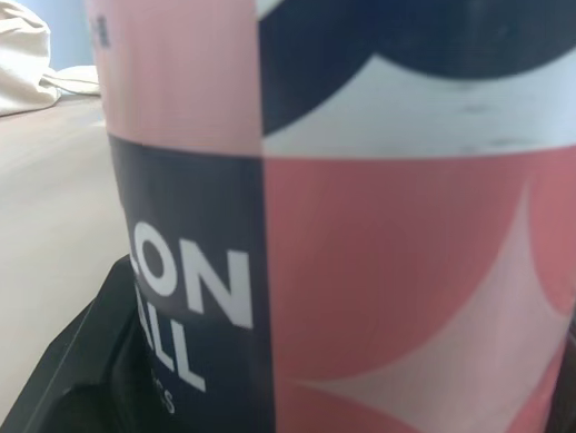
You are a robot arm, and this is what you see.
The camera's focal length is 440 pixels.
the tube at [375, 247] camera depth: 4.5 centimetres
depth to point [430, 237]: 4.5 centimetres
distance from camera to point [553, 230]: 4.8 centimetres
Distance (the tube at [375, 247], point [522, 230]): 1.6 centimetres
